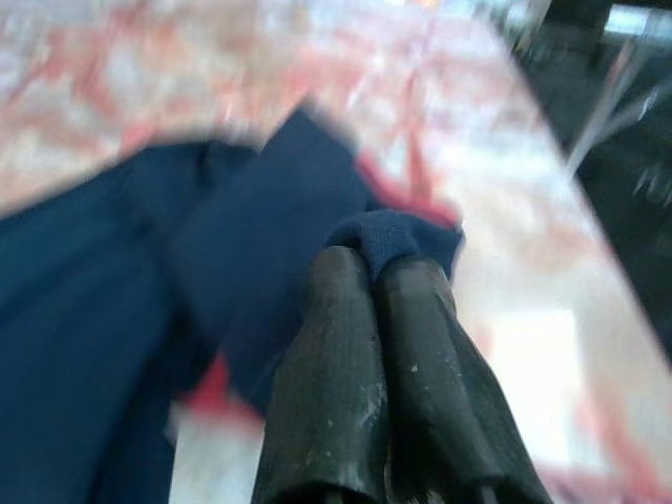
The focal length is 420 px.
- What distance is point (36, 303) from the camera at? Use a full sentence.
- From the lens, point (36, 303) is about 181mm away.
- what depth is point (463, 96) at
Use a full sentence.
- The camera sees point (463, 96) at a depth of 483mm.
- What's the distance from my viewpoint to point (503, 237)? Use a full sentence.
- Point (503, 237) has a depth from the camera of 295mm.
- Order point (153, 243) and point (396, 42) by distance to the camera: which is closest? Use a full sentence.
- For point (153, 243) versus point (396, 42), closer to the camera is point (153, 243).
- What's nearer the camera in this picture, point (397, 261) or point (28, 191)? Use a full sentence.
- Point (397, 261) and point (28, 191) differ in depth, and the closer of them is point (397, 261).
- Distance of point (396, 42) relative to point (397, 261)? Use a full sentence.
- Point (397, 261) and point (396, 42) are 611mm apart.
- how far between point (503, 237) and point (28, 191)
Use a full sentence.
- The distance of point (503, 237) from point (28, 191) is about 314mm.
